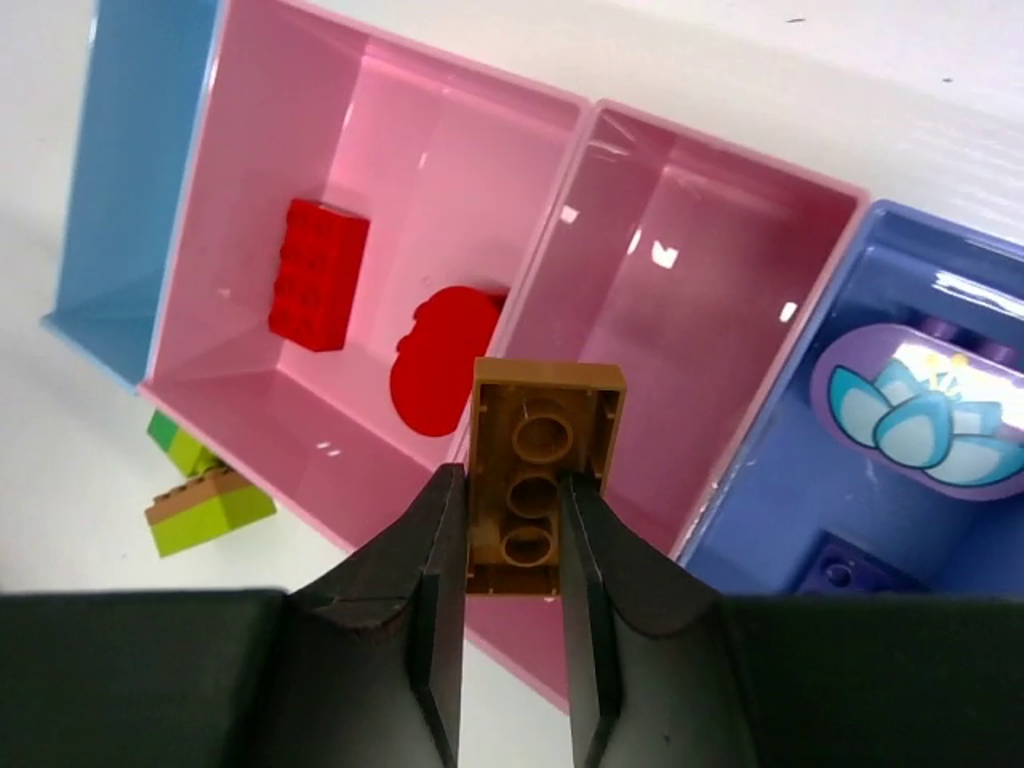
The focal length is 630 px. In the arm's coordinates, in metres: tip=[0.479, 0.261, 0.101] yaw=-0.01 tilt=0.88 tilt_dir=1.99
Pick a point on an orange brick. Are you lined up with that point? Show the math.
Orange brick: pixel (541, 429)
Going straight down, the gripper lands at: (511, 483)
Offset right in the picture: about 0.012 m
Offset up in the picture: about 0.015 m
Picture right, in the arm's axes = (cos(yaw), sin(yaw)) = (cos(-0.01), sin(-0.01)) = (1.000, -0.010)
Picture up, in the arm's axes = (-sin(yaw), cos(yaw)) = (0.010, 1.000)
Move = offset right * picture right + offset up * picture up = 0.012 * (1.000, -0.010) + 0.015 * (0.010, 1.000) = (0.012, 0.015) m
New position = tip + move = (0.479, 0.261) + (0.012, 0.015) = (0.491, 0.276) m
Length of the move = sqrt(0.012^2 + 0.015^2) = 0.019 m
Lined up (within 0.02 m)? 0.019 < 0.02, so yes
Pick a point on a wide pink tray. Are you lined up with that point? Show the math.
Wide pink tray: pixel (434, 192)
Going straight down, the gripper lands at: (511, 483)
Offset right in the picture: about -0.089 m
Offset up in the picture: about 0.098 m
Picture right, in the arm's axes = (cos(yaw), sin(yaw)) = (cos(-0.01), sin(-0.01)) = (1.000, -0.010)
Picture up, in the arm's axes = (-sin(yaw), cos(yaw)) = (0.010, 1.000)
Move = offset right * picture right + offset up * picture up = -0.089 * (1.000, -0.010) + 0.098 * (0.010, 1.000) = (-0.088, 0.099) m
New position = tip + move = (0.479, 0.261) + (-0.088, 0.099) = (0.391, 0.360) m
Length of the move = sqrt((-0.088)^2 + 0.099^2) = 0.132 m
Lined up (within 0.02 m)? 0.132 >= 0.02, so no
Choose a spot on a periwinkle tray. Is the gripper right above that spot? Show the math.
Periwinkle tray: pixel (780, 480)
Going straight down, the gripper lands at: (511, 483)
Offset right in the picture: about 0.051 m
Offset up in the picture: about -0.015 m
Picture right, in the arm's axes = (cos(yaw), sin(yaw)) = (cos(-0.01), sin(-0.01)) = (1.000, -0.010)
Picture up, in the arm's axes = (-sin(yaw), cos(yaw)) = (0.010, 1.000)
Move = offset right * picture right + offset up * picture up = 0.051 * (1.000, -0.010) + (-0.015) * (0.010, 1.000) = (0.051, -0.016) m
New position = tip + move = (0.479, 0.261) + (0.051, -0.016) = (0.530, 0.245) m
Length of the move = sqrt(0.051^2 + (-0.016)^2) = 0.053 m
Lined up (within 0.02 m)? 0.053 >= 0.02, so no
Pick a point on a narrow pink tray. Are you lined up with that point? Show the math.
Narrow pink tray: pixel (704, 288)
Going straight down, the gripper lands at: (511, 483)
Offset right in the picture: about 0.024 m
Offset up in the picture: about 0.052 m
Picture right, in the arm's axes = (cos(yaw), sin(yaw)) = (cos(-0.01), sin(-0.01)) = (1.000, -0.010)
Picture up, in the arm's axes = (-sin(yaw), cos(yaw)) = (0.010, 1.000)
Move = offset right * picture right + offset up * picture up = 0.024 * (1.000, -0.010) + 0.052 * (0.010, 1.000) = (0.025, 0.052) m
New position = tip + move = (0.479, 0.261) + (0.025, 0.052) = (0.504, 0.313) m
Length of the move = sqrt(0.025^2 + 0.052^2) = 0.058 m
Lined up (within 0.02 m)? 0.058 >= 0.02, so no
